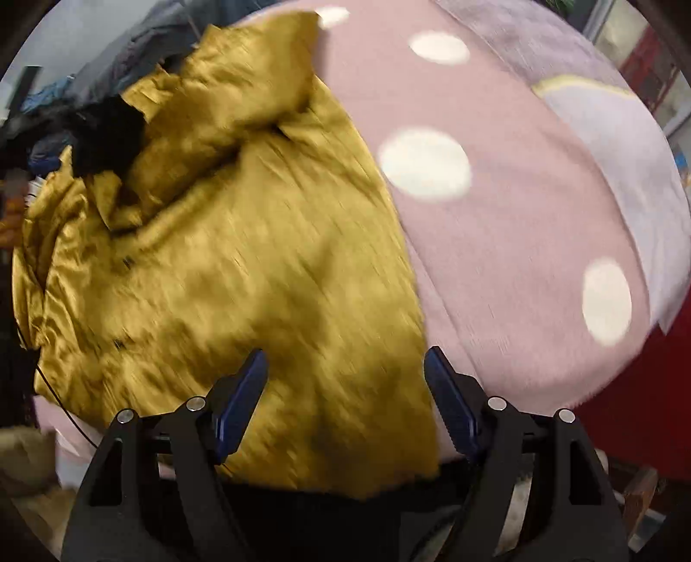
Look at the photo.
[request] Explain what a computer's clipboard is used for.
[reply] It temporarily holds copied or cut data so that it can be pasted elsewhere.
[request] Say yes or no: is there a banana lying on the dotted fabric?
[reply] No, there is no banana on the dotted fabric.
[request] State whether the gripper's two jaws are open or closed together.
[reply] The two jaws are spread open.
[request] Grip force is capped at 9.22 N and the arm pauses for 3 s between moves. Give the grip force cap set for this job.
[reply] 9.22 N
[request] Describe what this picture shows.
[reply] A shiny gold garment lies on pink fabric with white dots, seen from above a two-fingered black gripper, with clutter around the edges.
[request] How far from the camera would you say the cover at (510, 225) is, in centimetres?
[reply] 16.3
